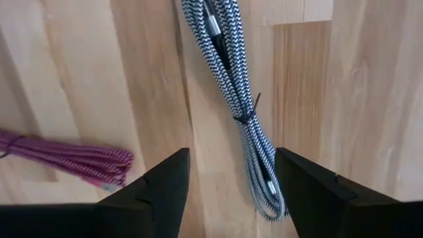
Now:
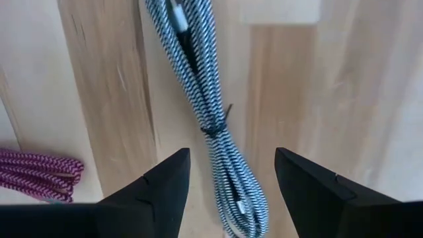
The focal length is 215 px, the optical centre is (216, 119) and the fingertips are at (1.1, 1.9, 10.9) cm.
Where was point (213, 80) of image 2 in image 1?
[243, 74]
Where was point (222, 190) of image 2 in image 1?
[253, 172]
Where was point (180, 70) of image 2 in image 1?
[216, 67]
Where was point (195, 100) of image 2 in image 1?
[228, 92]
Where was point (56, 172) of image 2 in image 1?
[111, 162]
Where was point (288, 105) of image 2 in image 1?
[309, 91]
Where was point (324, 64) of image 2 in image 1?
[339, 54]
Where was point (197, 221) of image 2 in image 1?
[231, 203]
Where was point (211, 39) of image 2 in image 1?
[240, 40]
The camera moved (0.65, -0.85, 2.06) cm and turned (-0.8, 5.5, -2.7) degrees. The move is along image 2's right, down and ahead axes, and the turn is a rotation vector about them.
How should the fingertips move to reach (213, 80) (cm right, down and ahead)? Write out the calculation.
Match in image 1: (243, 74)
Lens distortion: small, but the parallax is too slight for a reliable depth
Depth by eye ≈ 10.6 cm
Right of the camera = (x - centre x) * depth / focal length = (213 - 216) * 10.6 / 215 = -0.1 cm
Down from the camera = (y - centre y) * depth / focal length = (80 - 119) * 10.6 / 215 = -1.9 cm
Offset = (right, down, depth) - fingertips = (-0.1, -1.9, 10.6) - (1.1, 1.9, 10.9) = (-1.2, -3.8, -0.3) cm
Between the fingers? no
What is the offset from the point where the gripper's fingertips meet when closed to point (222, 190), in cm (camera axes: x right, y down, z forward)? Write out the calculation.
Match in image 1: (253, 172)
Lens distortion: small
With the camera's turn undone = (253, 172) rotated by (0.8, -5.5, 2.7) degrees = (230, 169)
Disparity in y = 169 - 190 = -21 px
Pixels from centre = 169 - 119 = 50 px
Depth = (focal length * move down - pixels from centre * move ahead) / disparity = (215 * (-0.85) - 50 * 2.06) / (-21) = (-182.75 - 103) / (-21) = -285.75 / (-21) = 13.6 cm
Right of the camera = (x - centre x) * depth / focal length = (222 - 216) * 13.6 / 215 = 0.4 cm
Down from the camera = (y - centre y) * depth / focal length = (190 - 119) * 13.6 / 215 = 4.5 cm
Offset = (right, down, depth) - fingertips = (0.4, 4.5, 13.6) - (1.1, 1.9, 10.9) = (-0.7, 2.6, 2.7) cm
Between the fingers? no
